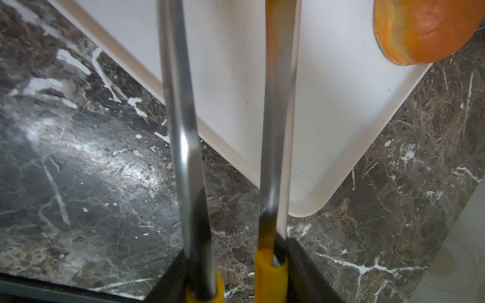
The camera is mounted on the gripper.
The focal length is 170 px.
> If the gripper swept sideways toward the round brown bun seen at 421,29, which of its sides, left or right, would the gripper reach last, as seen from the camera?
Right
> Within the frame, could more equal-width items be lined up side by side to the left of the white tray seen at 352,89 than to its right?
Yes
